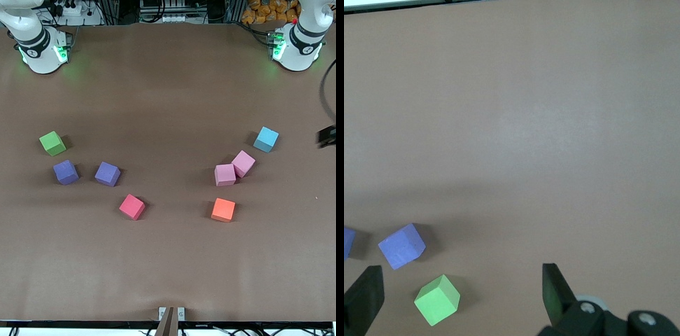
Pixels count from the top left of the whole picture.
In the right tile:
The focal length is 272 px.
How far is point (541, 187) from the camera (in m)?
0.552
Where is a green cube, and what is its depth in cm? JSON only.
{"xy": [438, 299], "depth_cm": 51.3}
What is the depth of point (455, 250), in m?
0.569
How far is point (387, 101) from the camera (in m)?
0.562
